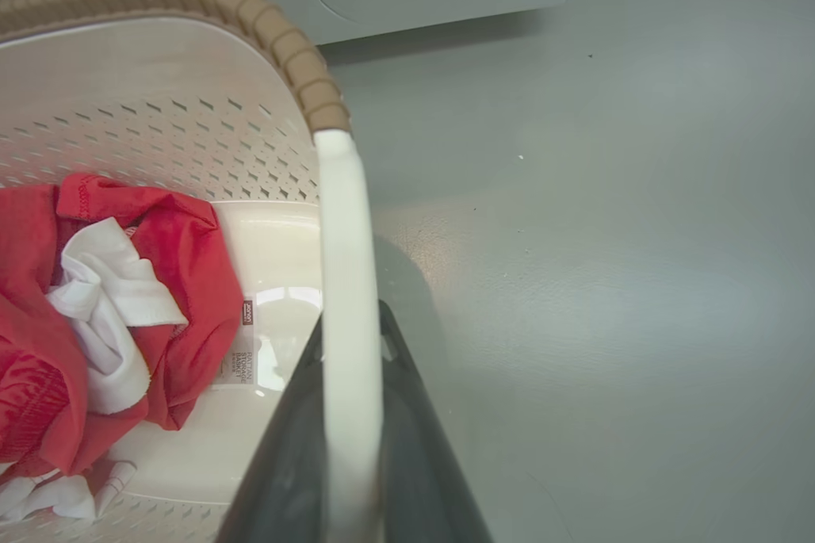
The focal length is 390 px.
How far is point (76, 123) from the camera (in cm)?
17.1
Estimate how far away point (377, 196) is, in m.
0.240
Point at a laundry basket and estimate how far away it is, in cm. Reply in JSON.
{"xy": [158, 86], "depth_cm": 14.9}
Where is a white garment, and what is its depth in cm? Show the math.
Pixel: (112, 297)
Edges: (86, 227), (147, 389)
Apparent span = √((147 − 86)² + (389 − 227)²) = 173 px
Real span ≈ 8.5 cm
Depth = focal length × real span / apparent span = 390 × 8.5 / 173 = 19.2 cm
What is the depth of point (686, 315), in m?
0.195
